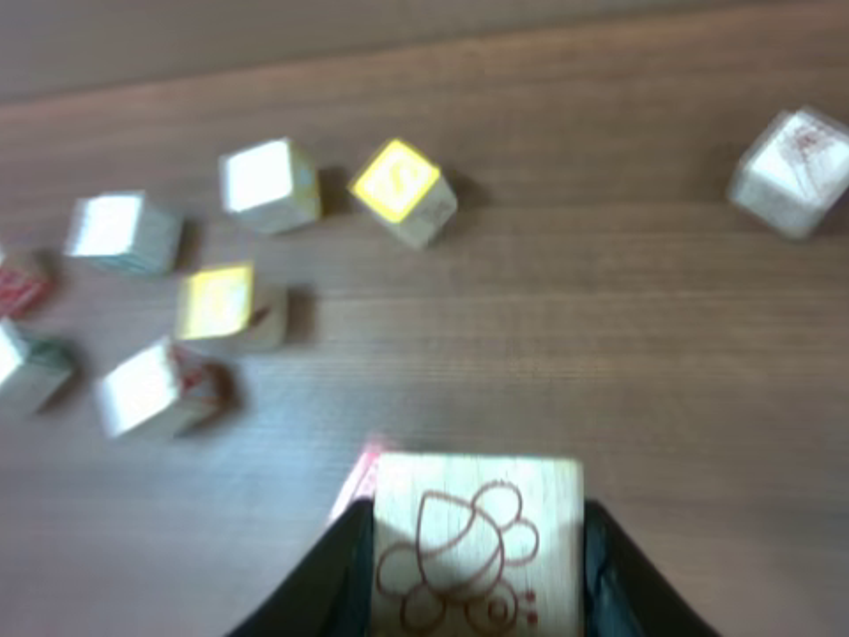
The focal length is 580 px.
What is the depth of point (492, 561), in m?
0.079
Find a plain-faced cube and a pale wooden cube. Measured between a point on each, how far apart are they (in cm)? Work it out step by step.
Plain-faced cube: at (269, 184), depth: about 26.4 cm
Pale wooden cube: at (160, 395), depth: about 24.7 cm
Offset across the image: about 10.4 cm
Depth offset = 26.4 - 24.7 = 1.7 cm
Straight-line distance = sqrt(offset across the image^2 + depth offset^2) = sqrt(10.4^2 + 1.7^2) = 10.5 cm
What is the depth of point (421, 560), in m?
0.081
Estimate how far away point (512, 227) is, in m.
0.265
